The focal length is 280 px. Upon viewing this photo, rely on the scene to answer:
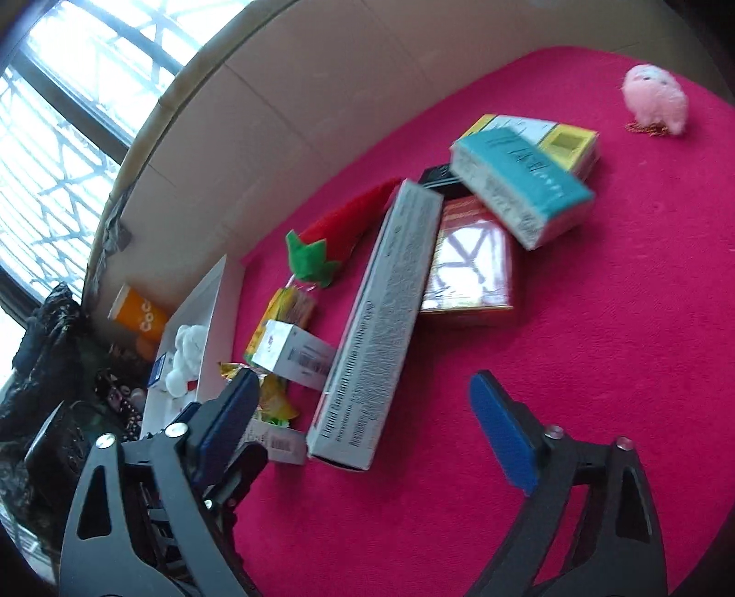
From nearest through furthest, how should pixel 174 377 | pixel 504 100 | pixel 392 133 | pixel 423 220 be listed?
pixel 423 220, pixel 504 100, pixel 174 377, pixel 392 133

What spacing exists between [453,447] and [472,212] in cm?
13.1

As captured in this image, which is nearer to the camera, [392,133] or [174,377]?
[174,377]

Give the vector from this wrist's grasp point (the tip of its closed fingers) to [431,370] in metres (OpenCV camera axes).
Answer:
(0.036, 0.002, 0.019)

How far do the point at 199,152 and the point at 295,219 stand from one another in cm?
19.0

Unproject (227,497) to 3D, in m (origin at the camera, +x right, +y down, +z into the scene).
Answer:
(-0.069, 0.099, 0.104)

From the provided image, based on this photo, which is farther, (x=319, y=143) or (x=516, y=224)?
(x=319, y=143)

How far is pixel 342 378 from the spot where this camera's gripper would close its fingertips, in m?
0.012

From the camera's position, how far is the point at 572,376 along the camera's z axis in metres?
0.098

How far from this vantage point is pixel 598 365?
9.1cm

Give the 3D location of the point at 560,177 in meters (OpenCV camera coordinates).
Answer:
(0.103, -0.064, 0.112)

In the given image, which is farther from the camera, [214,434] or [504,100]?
[504,100]

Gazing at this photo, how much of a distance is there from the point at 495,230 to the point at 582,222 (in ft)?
0.186

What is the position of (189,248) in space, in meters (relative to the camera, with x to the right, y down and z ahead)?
(-0.316, -0.095, 0.438)

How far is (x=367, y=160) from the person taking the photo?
353mm

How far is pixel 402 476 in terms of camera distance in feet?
0.410

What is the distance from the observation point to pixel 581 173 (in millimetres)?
124

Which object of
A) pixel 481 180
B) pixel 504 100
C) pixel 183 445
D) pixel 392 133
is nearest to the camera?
pixel 183 445

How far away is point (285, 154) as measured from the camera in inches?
14.14

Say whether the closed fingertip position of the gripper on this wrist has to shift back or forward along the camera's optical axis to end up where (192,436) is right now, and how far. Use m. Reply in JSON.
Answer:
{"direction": "back", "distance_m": 0.065}

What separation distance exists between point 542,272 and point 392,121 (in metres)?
0.326

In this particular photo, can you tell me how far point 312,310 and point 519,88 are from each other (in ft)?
1.122

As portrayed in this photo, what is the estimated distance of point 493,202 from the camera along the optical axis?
5.23 inches

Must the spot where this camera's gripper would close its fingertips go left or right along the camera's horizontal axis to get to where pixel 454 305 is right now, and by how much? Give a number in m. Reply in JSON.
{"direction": "right", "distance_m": 0.043}

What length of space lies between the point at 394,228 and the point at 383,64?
0.301 m

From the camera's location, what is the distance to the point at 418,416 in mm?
139

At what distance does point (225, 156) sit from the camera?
342 mm
